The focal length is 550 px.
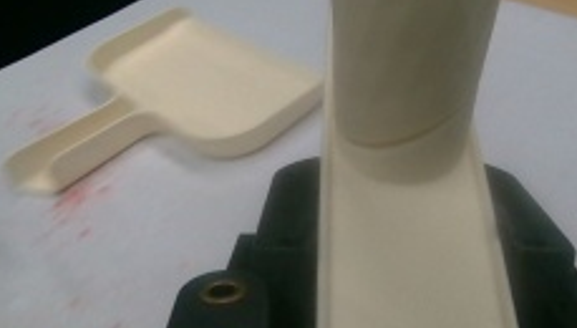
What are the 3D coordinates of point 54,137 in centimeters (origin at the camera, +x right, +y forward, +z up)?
(-13.8, 34.2, 1.5)

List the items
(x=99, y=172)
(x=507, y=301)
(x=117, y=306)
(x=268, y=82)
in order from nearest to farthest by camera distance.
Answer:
1. (x=507, y=301)
2. (x=117, y=306)
3. (x=99, y=172)
4. (x=268, y=82)

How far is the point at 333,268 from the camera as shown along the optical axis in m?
0.08

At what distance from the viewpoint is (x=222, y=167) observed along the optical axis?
1.067ft

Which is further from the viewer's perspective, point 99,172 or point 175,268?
point 99,172

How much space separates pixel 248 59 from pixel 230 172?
119mm

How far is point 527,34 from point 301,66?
161 mm

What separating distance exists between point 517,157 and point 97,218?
9.22 inches

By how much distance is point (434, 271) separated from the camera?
7.8cm

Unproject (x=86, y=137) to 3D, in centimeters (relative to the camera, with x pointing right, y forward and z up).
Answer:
(-11.6, 33.3, 1.5)

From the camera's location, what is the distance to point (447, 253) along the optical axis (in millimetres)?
80

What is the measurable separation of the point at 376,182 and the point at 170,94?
32.0 centimetres

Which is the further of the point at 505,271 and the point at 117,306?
the point at 117,306

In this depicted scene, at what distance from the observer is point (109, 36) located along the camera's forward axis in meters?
0.47

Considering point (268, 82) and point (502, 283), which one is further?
point (268, 82)

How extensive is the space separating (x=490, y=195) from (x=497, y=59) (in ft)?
0.99

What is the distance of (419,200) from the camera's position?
8.8 centimetres

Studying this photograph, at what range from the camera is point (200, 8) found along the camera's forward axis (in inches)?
18.88

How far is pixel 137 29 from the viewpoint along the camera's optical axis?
0.44 meters

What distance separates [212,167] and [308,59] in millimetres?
119

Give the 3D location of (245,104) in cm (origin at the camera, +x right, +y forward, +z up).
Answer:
(-2.7, 36.8, 3.9)

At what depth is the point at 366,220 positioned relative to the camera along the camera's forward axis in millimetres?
86

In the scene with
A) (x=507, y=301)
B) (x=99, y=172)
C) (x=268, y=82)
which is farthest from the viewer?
(x=268, y=82)
